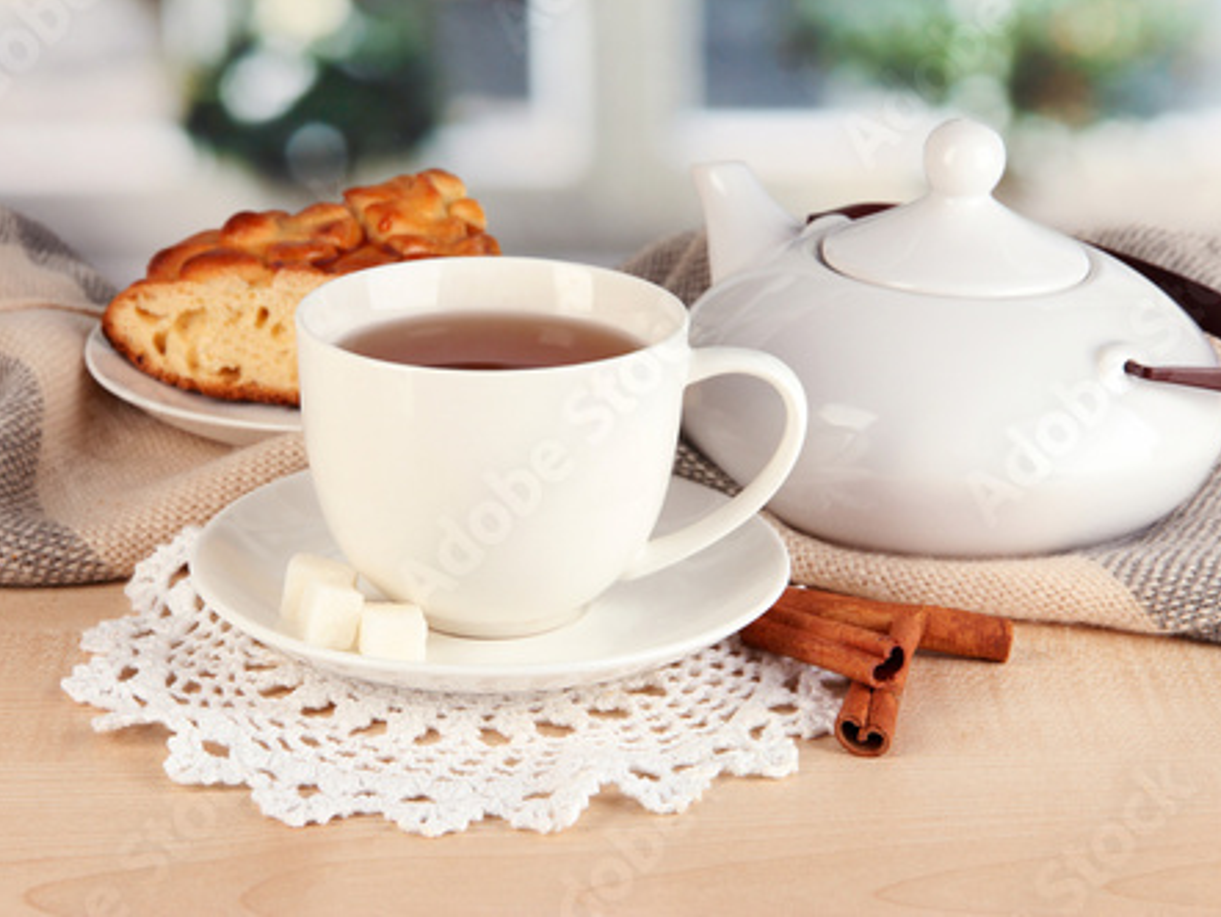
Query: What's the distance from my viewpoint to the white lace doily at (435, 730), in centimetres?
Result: approximately 63.3 cm
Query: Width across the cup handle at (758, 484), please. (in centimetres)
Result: approximately 3.4 cm
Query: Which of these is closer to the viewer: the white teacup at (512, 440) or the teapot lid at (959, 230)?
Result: the white teacup
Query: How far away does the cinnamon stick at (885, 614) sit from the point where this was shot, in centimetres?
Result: approximately 66.7 cm
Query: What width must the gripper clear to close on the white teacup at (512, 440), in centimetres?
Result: approximately 9.0 cm
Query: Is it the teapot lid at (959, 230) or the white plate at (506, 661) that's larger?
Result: the white plate
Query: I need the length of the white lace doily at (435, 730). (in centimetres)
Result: approximately 18.5 cm
